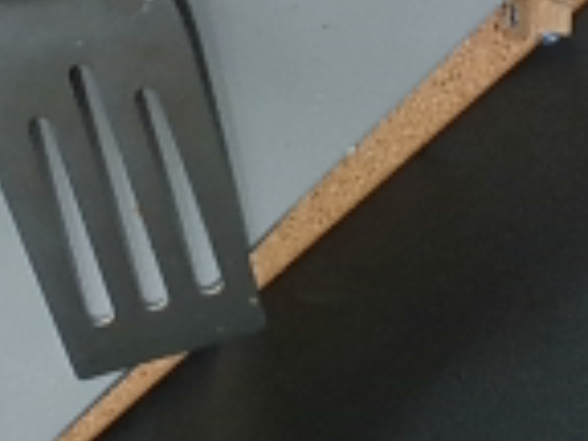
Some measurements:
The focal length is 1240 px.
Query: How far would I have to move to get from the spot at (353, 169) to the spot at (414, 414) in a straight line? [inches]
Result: 5.5 inches
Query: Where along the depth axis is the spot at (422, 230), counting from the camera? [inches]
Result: 19.4 inches
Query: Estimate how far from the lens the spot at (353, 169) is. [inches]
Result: 21.0 inches
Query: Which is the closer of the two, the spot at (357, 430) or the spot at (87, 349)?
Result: The spot at (87, 349)
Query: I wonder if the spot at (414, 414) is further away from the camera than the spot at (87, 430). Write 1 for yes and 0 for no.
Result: 0
